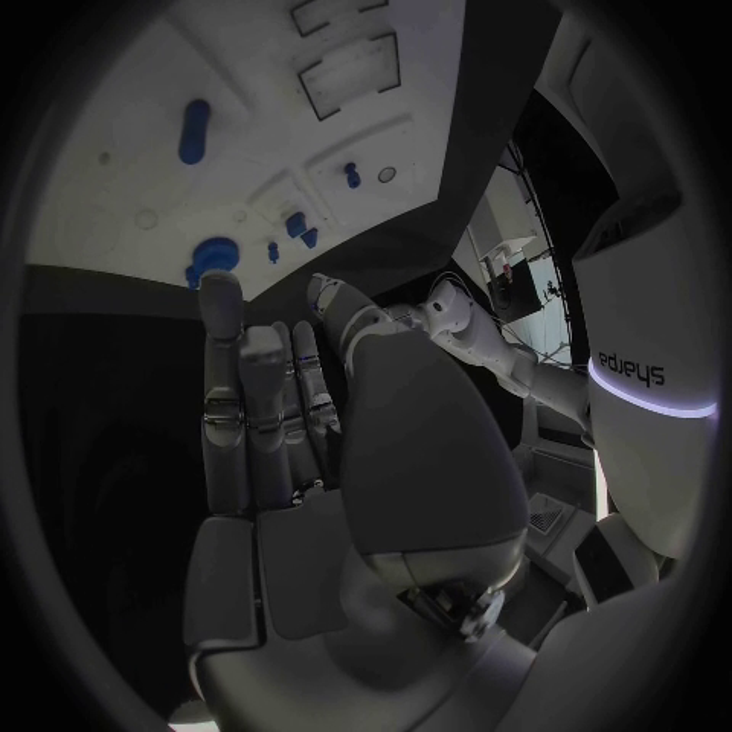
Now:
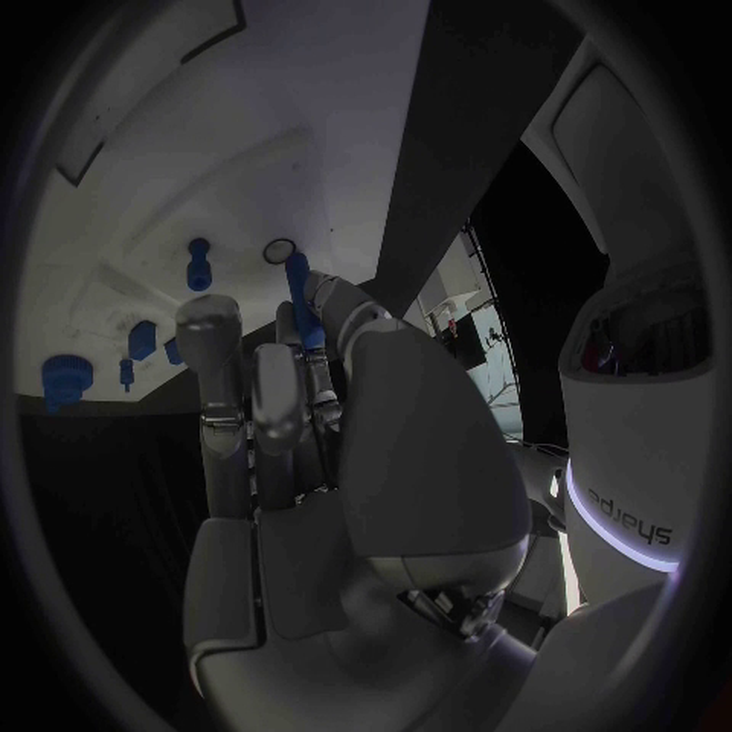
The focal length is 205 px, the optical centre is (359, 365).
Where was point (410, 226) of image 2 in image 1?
[460, 163]
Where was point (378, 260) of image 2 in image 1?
[439, 186]
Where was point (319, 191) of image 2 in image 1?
[411, 143]
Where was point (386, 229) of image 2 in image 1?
[444, 165]
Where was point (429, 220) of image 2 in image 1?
[471, 159]
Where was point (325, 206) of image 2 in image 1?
[413, 151]
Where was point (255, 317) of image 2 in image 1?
[359, 223]
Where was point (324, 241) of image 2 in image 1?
[410, 171]
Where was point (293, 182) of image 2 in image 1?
[400, 139]
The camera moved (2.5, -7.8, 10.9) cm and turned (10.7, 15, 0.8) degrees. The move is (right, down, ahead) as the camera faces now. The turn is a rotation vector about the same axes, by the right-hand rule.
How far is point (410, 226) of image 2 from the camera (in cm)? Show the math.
Match in image 1: (460, 163)
Lens distortion: too large to triangulate
Depth ≈ 15.9 cm
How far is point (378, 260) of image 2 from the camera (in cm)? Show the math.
Match in image 1: (439, 186)
Lens distortion: too large to triangulate
Depth ≈ 18.9 cm
